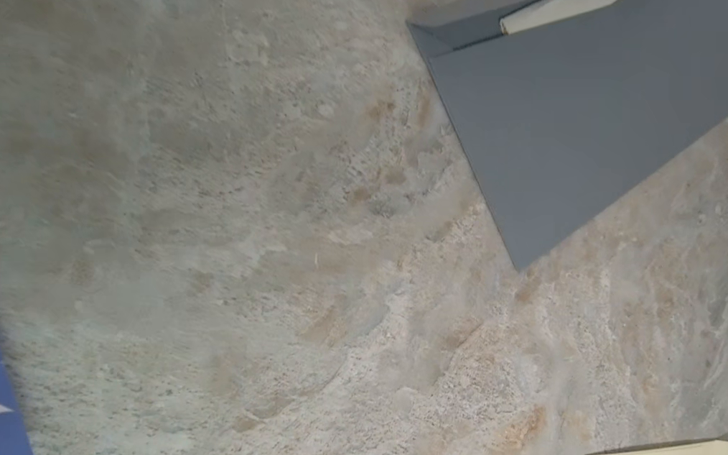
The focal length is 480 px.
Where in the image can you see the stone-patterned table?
[242,242]

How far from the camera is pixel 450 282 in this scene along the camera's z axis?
0.205 metres

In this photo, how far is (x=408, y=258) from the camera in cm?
20.1

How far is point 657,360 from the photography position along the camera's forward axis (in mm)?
237

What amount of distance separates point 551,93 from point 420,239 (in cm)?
9.5

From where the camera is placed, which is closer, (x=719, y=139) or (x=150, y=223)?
(x=150, y=223)

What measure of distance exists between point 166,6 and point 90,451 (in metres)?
0.135

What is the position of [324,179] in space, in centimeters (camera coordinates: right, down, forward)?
(-1.3, -1.5, 19.5)

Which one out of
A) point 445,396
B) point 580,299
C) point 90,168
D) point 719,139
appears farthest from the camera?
point 719,139

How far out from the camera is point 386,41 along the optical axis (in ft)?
0.681

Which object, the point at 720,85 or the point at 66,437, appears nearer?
the point at 66,437

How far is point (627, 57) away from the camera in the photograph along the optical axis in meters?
0.245

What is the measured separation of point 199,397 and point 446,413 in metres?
0.096

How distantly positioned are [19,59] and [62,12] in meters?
0.018

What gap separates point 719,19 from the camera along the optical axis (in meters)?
0.270

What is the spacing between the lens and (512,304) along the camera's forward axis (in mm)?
213

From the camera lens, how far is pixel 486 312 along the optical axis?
0.209m

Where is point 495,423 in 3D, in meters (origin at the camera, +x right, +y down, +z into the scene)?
(0.060, 0.085, 0.205)
